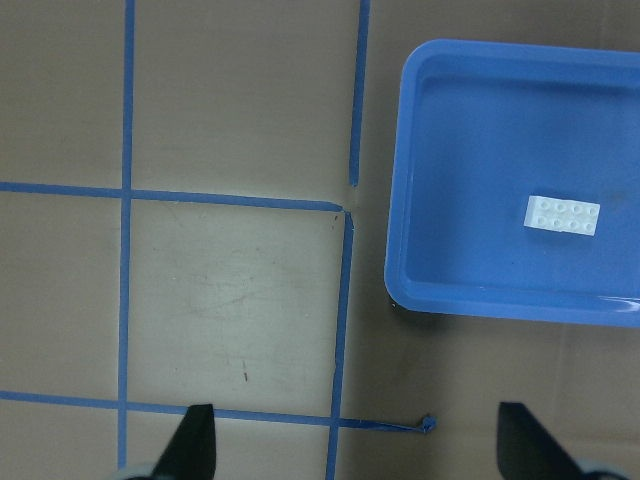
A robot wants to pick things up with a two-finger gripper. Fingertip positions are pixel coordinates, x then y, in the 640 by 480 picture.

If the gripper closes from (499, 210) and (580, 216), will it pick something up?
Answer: No

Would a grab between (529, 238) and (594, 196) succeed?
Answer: Yes

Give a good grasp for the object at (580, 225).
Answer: [[553, 240], [562, 189]]

